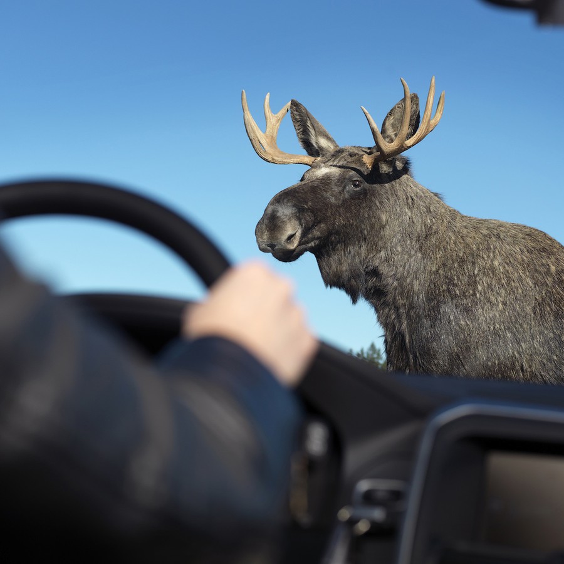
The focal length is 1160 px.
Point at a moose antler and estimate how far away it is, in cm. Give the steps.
Pixel: (405, 126)
Endpoints: (365, 162), (443, 93)
Size in pixels = √((443 - 365)² + (162 - 93)²) = 104 px
Actual size ≈ 36.0 cm
Depth = focal length · actual size / size in pixels = 1160 · 36.0 / 104 = 401.5 cm
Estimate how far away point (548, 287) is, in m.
3.641
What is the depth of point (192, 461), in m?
1.537
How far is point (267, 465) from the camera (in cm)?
155.3
